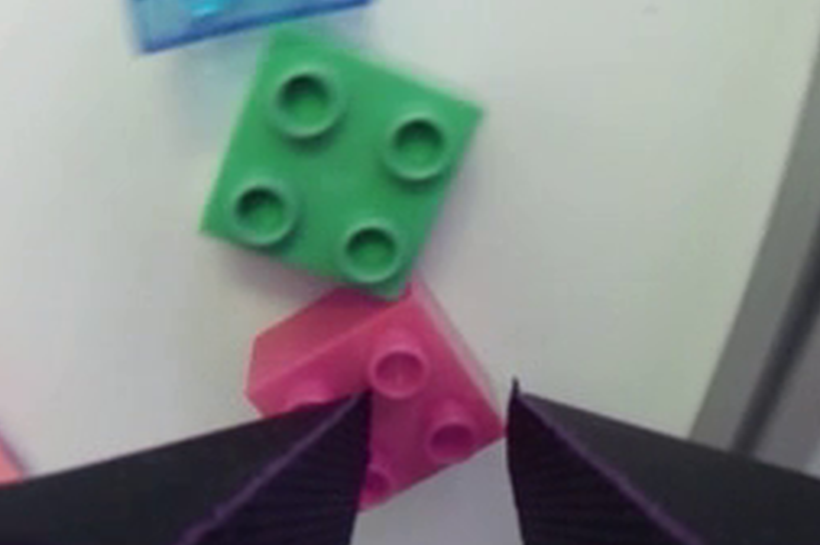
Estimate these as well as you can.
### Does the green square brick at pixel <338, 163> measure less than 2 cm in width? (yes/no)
No.

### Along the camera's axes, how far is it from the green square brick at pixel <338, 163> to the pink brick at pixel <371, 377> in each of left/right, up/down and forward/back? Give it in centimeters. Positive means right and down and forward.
(+0.4, +3.1, +0.5)

